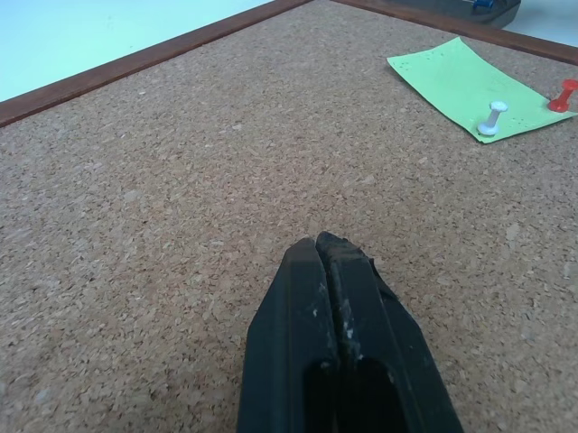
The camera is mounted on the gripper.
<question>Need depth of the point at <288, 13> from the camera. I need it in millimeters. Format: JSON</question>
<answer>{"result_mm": 236}</answer>
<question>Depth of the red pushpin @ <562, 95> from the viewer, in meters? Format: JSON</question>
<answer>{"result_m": 0.156}</answer>
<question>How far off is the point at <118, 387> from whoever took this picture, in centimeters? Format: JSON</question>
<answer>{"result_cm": 8.6}</answer>
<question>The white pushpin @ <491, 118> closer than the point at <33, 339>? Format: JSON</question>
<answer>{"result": false}</answer>
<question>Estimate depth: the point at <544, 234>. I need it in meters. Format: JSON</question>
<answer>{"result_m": 0.114}</answer>
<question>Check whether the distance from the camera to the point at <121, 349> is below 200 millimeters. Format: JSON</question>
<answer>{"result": true}</answer>
